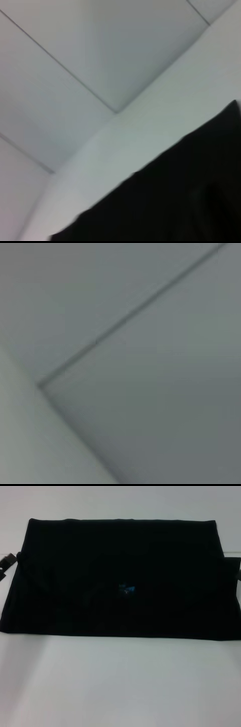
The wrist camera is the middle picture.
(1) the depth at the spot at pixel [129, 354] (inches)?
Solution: 37.5 inches
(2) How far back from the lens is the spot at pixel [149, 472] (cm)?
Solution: 100.8 centimeters
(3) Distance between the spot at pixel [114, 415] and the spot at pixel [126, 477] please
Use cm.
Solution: 11.6 centimeters
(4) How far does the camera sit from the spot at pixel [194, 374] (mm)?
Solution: 979 millimeters
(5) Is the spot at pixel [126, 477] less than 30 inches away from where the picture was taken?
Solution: no
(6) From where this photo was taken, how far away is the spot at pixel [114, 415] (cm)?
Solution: 97.2 centimeters
